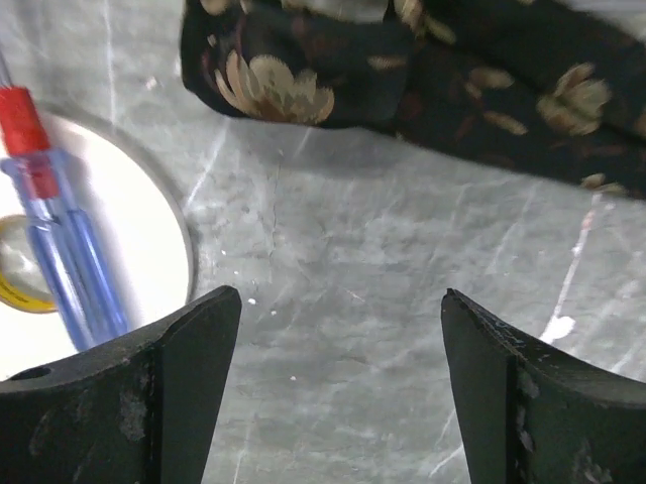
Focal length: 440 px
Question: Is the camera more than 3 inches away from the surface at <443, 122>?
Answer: Yep.

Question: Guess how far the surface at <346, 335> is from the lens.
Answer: 8.2 inches.

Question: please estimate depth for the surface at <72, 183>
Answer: 7.1 inches.

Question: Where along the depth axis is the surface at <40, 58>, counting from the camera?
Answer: 6.7 inches.

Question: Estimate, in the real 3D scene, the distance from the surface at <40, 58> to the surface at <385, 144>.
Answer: 5.3 inches.

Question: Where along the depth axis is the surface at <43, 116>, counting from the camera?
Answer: 6.9 inches.

